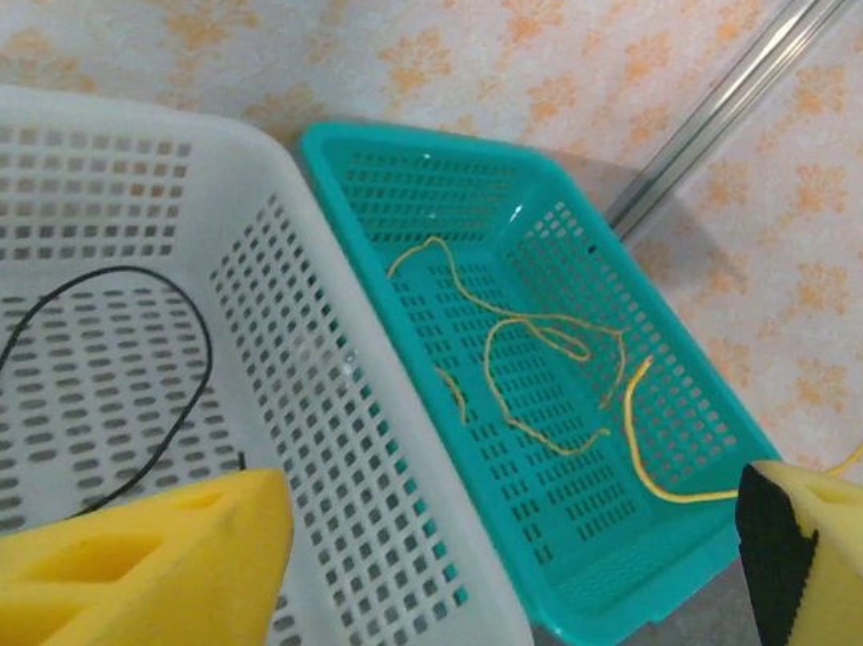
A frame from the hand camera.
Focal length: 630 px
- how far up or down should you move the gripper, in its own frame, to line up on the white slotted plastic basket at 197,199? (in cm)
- It's 5.8 cm down in the gripper's frame.
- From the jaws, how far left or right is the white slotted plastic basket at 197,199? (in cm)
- Should be 19.2 cm left.
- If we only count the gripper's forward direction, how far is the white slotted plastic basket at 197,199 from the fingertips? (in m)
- About 0.287 m.
